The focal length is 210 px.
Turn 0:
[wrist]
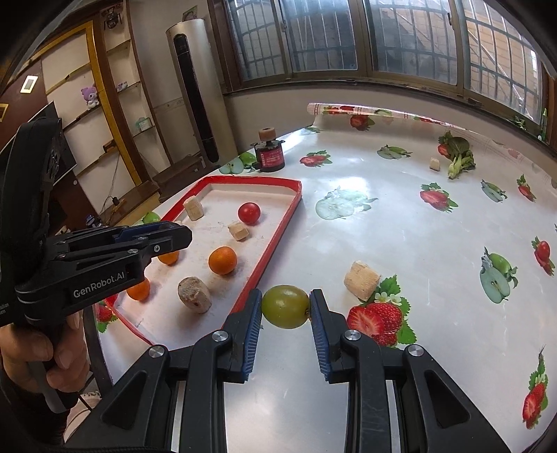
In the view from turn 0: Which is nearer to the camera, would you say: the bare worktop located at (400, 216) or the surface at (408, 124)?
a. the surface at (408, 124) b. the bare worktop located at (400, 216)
b.
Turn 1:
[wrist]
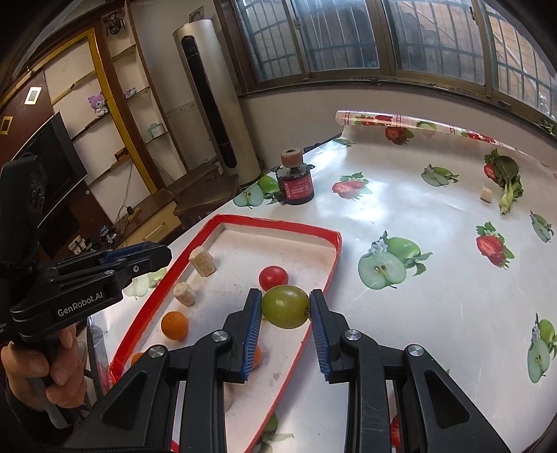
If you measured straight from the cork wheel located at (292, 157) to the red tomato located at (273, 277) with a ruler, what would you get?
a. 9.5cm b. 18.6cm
b.
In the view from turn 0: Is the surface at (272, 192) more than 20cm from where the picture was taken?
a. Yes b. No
a.
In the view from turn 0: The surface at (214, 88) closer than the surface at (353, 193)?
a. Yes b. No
b.
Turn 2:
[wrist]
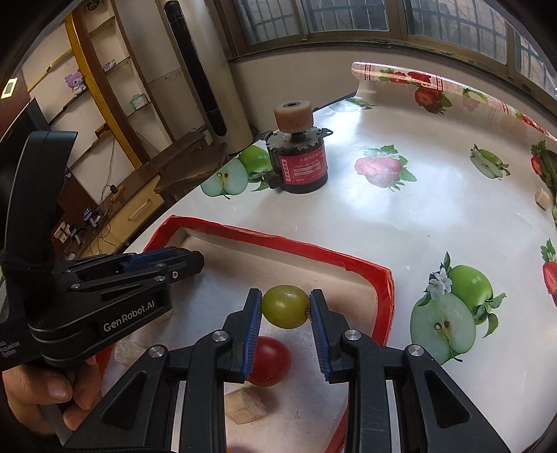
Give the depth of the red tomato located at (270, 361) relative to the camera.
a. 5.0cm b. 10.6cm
b.
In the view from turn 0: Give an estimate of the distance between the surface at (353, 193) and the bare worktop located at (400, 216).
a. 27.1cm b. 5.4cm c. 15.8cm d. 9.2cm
d.
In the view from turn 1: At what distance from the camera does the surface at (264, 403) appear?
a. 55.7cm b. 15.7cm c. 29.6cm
b.
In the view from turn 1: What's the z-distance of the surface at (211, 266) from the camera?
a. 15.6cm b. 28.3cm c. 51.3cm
b.
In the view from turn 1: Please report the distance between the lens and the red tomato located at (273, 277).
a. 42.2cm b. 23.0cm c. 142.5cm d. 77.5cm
b.
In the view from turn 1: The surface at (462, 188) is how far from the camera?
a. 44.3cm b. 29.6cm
b.
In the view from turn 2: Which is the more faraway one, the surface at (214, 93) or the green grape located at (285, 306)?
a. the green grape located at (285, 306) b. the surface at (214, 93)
b.
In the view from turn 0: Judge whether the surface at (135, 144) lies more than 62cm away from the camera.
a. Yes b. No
a.
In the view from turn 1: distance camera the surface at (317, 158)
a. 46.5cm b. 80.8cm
a.
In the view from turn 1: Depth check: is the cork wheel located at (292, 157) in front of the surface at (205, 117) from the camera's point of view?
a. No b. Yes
b.
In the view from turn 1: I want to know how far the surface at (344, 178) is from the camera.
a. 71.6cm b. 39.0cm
b.
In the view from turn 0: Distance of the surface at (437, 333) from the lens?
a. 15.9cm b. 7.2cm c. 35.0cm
a.
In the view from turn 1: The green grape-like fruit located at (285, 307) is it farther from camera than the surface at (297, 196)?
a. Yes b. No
b.
